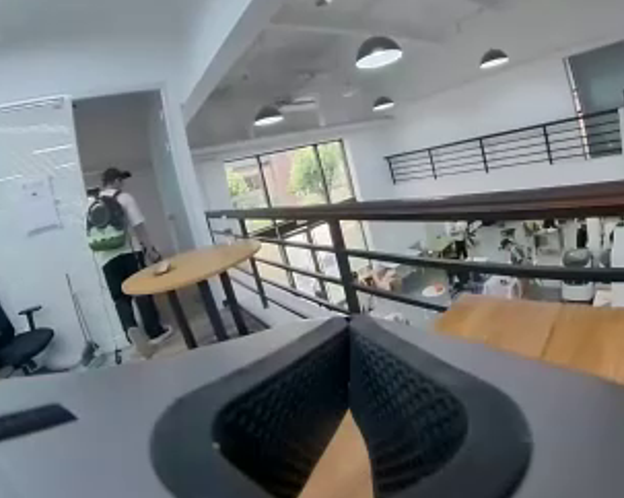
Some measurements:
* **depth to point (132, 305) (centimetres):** 260.9
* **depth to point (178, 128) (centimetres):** 275.8
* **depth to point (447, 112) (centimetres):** 600.0
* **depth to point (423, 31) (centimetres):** 466.1
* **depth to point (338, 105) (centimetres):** 578.8
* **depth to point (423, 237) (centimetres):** 829.9
